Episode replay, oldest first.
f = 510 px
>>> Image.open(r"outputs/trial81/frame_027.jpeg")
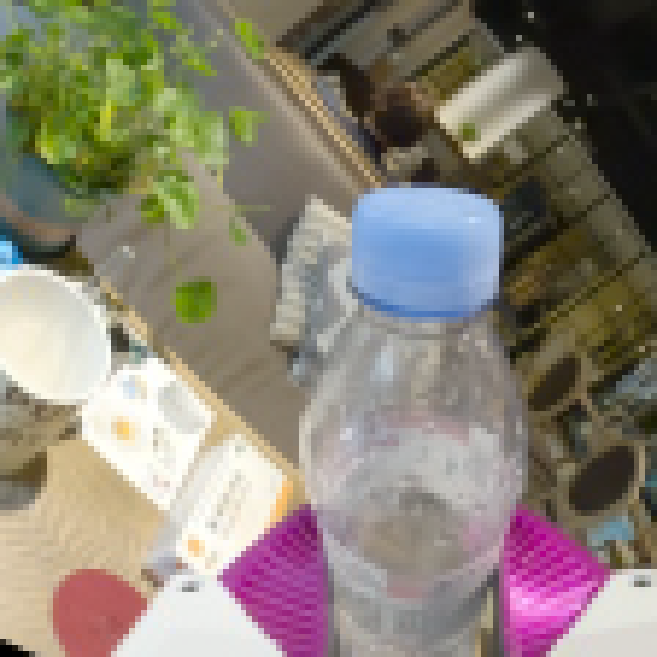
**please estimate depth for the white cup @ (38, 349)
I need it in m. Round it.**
About 0.3 metres

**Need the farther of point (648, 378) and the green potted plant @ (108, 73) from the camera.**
Point (648, 378)

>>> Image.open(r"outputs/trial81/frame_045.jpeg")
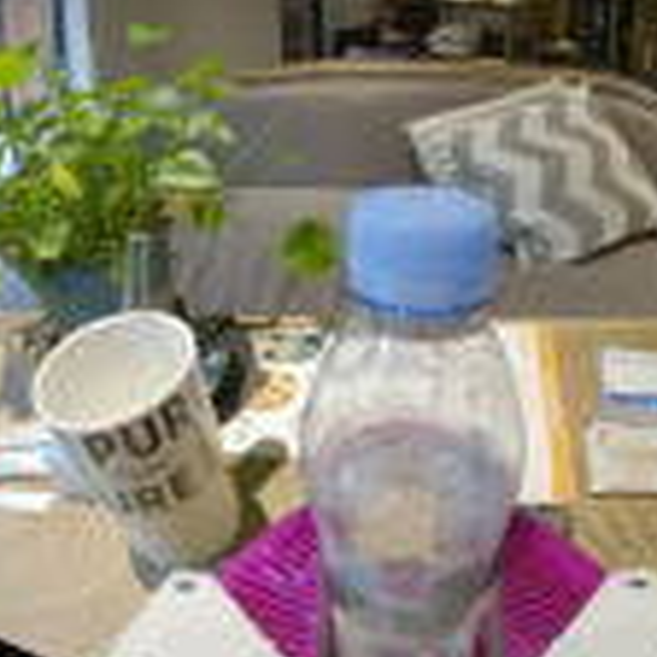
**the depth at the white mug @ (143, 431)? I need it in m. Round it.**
About 0.2 metres

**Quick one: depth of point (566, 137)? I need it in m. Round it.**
About 1.0 metres

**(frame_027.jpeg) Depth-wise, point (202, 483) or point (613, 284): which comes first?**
Point (202, 483)

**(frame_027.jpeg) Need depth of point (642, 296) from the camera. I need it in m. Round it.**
About 5.5 metres

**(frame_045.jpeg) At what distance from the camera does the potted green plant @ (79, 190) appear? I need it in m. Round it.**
About 0.3 metres

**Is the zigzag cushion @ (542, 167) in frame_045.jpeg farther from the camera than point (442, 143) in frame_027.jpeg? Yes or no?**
No

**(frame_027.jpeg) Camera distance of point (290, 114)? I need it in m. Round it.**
About 1.3 metres

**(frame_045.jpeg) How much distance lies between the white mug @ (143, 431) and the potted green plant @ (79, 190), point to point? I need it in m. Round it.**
About 0.2 metres

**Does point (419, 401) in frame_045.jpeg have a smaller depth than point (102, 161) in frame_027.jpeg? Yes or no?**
Yes

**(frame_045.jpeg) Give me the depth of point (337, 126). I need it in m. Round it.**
About 1.2 metres

